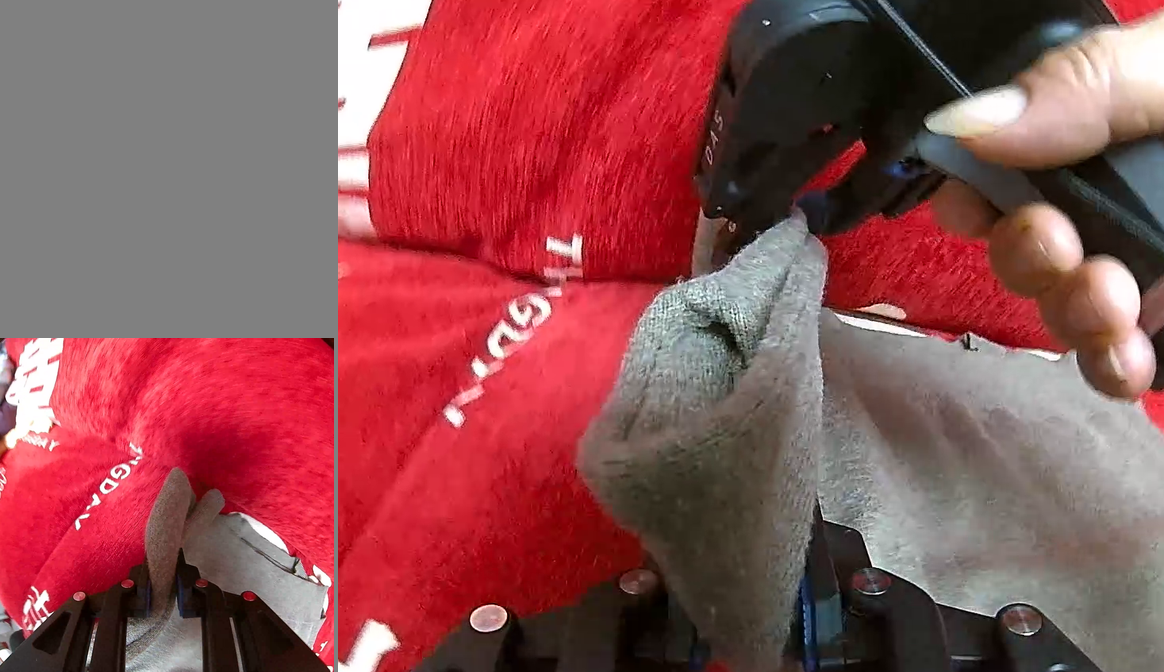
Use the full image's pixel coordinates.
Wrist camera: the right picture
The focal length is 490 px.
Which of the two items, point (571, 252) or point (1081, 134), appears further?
point (571, 252)

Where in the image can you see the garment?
[991,494]

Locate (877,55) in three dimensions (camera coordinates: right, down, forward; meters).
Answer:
(0.029, -0.066, 0.099)

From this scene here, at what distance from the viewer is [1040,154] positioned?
0.270 feet

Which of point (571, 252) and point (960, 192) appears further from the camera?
point (571, 252)

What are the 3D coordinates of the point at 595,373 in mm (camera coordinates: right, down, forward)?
(-93, 22, 280)

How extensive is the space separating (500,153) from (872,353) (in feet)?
0.965

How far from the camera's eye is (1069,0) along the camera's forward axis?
66mm

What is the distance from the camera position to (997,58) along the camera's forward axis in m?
0.080

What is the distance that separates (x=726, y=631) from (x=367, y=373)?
28.2 centimetres

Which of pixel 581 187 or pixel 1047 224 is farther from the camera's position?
pixel 581 187

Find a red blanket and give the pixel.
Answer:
(475, 136)

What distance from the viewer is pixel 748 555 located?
0.073m

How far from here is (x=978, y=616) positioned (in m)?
0.070

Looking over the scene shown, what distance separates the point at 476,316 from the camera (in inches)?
12.52

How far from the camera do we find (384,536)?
0.168 m

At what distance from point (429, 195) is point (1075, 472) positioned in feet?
1.561

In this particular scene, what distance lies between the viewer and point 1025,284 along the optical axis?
105 mm
